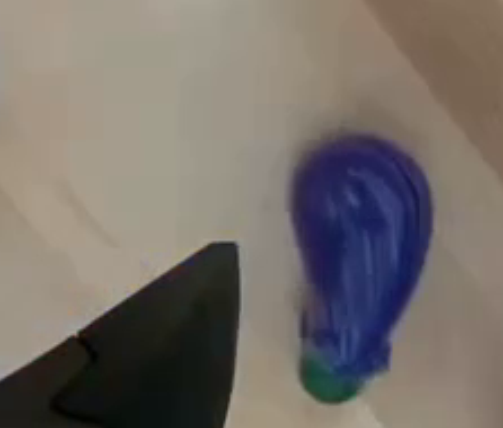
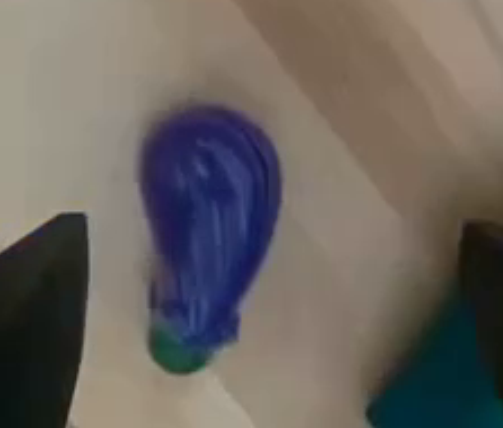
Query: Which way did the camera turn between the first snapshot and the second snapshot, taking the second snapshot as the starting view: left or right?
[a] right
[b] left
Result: b
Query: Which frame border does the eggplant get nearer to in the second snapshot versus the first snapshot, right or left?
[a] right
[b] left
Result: b
